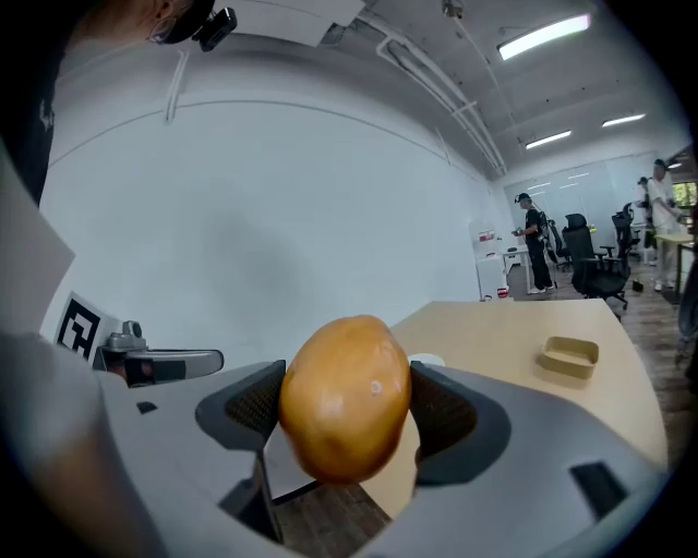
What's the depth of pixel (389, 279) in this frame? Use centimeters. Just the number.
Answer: 85.8
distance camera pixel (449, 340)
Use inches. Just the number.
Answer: 21.4
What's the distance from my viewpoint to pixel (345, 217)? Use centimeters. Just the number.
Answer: 74.1
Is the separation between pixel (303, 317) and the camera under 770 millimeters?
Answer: yes
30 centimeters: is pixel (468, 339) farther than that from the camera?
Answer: yes
